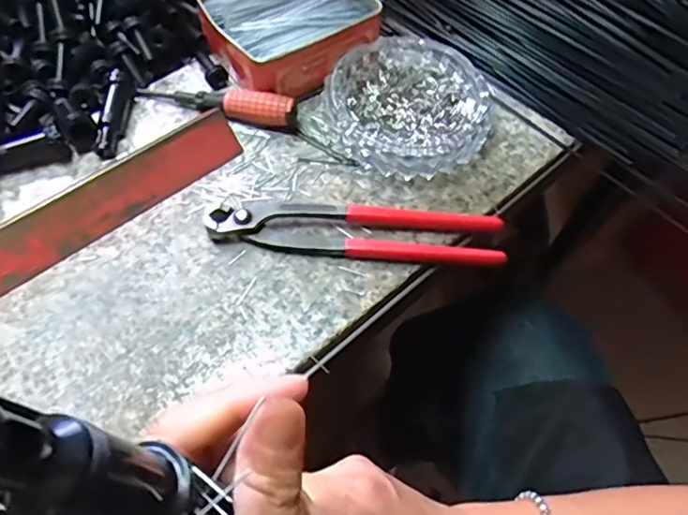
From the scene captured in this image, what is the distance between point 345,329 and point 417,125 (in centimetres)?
17.4

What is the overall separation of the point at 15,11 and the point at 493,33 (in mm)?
399

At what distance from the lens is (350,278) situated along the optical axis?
0.380 meters

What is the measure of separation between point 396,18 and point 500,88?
0.376 ft

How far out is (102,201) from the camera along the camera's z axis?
0.382 meters

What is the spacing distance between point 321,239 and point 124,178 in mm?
141

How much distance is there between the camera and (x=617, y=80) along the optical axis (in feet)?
1.597

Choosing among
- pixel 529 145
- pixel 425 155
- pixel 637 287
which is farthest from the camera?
pixel 637 287

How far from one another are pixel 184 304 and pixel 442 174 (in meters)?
0.205

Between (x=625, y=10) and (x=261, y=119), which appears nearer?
(x=261, y=119)

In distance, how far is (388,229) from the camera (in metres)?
0.400

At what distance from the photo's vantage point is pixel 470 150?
1.401 feet

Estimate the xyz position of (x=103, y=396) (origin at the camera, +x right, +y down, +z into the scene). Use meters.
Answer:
(-0.140, 0.081, 0.332)

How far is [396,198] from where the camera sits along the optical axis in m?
0.413

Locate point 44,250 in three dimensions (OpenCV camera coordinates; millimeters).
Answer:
(-193, -5, 369)

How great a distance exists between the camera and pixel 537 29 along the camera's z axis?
51.6cm

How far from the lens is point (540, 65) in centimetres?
49.4

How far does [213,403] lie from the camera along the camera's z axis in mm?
171

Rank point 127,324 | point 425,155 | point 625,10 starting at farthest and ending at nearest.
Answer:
point 625,10 → point 425,155 → point 127,324

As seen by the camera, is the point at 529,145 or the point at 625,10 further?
the point at 625,10

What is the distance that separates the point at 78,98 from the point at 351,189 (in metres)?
0.225

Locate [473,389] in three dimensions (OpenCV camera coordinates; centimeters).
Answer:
(11.9, 12.1, 52.6)

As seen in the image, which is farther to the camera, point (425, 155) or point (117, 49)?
point (117, 49)
